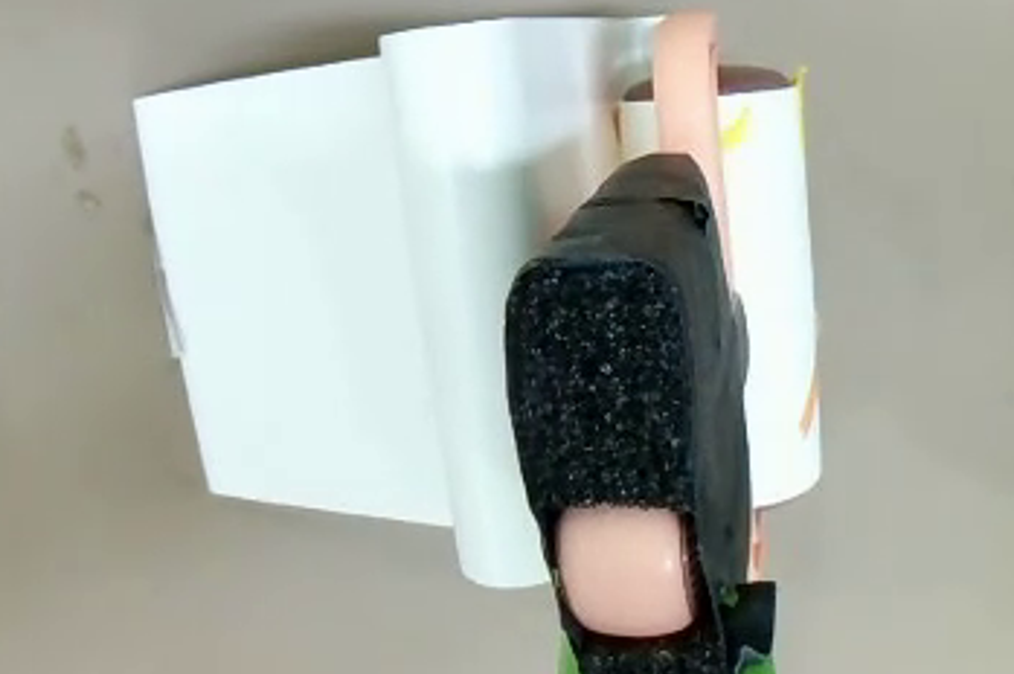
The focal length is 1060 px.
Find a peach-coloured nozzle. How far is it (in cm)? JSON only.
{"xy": [620, 553], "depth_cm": 10.5}
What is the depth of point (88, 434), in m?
0.251
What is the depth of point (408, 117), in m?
0.182
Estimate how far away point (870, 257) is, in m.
0.320
